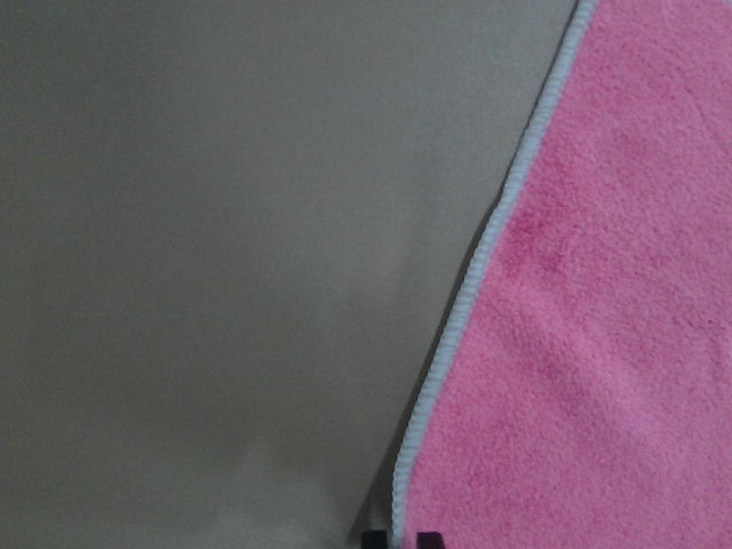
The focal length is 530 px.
[INFO] the spot at pixel (487, 471) depth from viewpoint (m): 0.18
[INFO] sensor-to-spot at pixel (56, 103) distance (m): 0.14
[INFO] the spot at pixel (614, 365) distance from lens (m): 0.19
[INFO] measured distance the spot at pixel (319, 511) to the spot at pixel (56, 103) (m): 0.14
[INFO] range to the spot at pixel (190, 422) (m): 0.15
[INFO] sensor-to-spot at pixel (699, 203) distance (m): 0.20
[INFO] 3D distance between the spot at pixel (487, 471) and the spot at pixel (190, 422) (m): 0.10
[INFO] the spot at pixel (319, 511) camera range (m): 0.16
